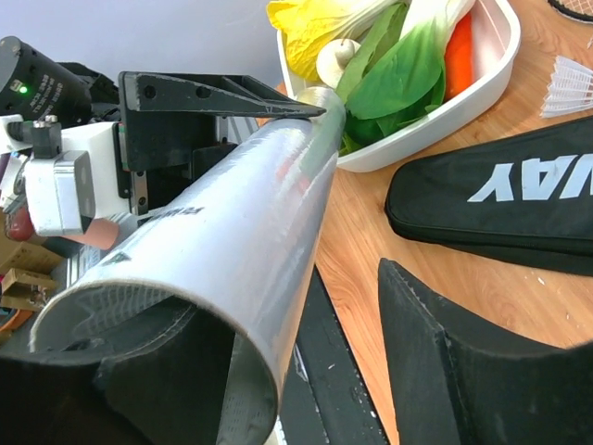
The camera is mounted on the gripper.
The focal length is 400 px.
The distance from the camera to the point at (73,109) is 0.286 meters.
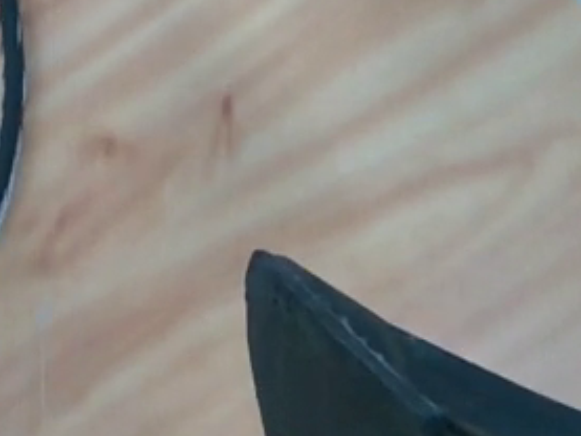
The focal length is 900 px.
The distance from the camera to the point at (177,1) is 0.291 meters.
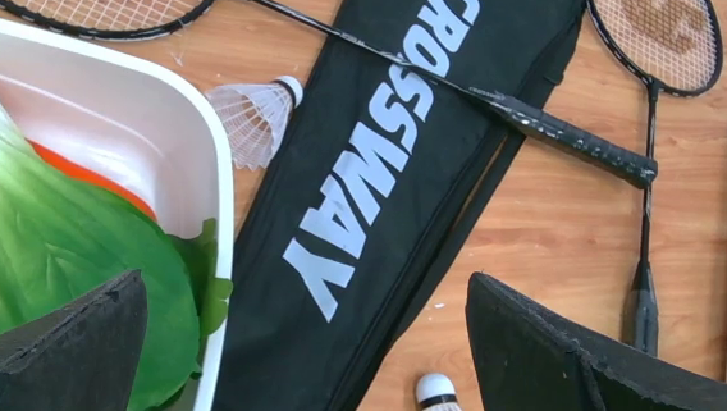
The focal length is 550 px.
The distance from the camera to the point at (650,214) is 0.539 meters.
